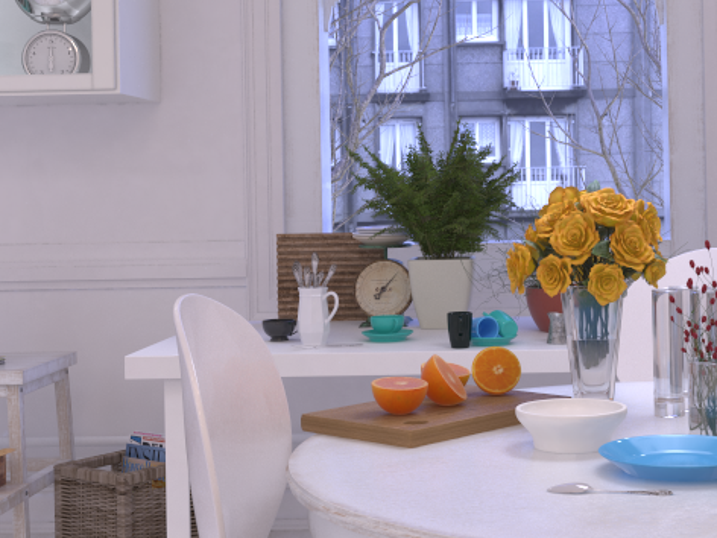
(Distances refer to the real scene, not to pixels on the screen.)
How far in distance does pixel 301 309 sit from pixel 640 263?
4.28 ft

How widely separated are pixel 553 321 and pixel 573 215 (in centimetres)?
105

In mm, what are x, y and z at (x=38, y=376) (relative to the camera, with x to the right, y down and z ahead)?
(-815, 271, 3598)

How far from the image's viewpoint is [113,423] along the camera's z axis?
407 centimetres

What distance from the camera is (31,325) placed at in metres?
4.09

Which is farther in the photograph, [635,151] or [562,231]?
[635,151]

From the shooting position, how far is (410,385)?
1.92m

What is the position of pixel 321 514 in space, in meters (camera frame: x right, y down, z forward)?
(-0.04, 0.27, 1.53)

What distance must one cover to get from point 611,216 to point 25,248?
2550mm

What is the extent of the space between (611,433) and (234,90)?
2447mm

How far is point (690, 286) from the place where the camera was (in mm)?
1705

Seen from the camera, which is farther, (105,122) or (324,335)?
(105,122)

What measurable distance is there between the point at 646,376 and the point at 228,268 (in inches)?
64.3

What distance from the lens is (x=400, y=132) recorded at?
7257 mm

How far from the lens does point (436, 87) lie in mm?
7215

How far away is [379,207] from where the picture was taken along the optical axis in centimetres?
335

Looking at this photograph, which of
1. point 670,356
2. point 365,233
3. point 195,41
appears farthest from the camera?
point 195,41

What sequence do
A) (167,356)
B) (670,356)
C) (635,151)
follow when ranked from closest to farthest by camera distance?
(670,356) → (167,356) → (635,151)

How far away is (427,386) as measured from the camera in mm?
1918

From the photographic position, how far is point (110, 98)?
379 centimetres

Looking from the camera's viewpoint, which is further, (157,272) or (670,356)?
(157,272)

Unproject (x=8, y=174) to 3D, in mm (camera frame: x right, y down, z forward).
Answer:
(-1020, -282, 4072)

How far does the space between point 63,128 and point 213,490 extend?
2.70 metres
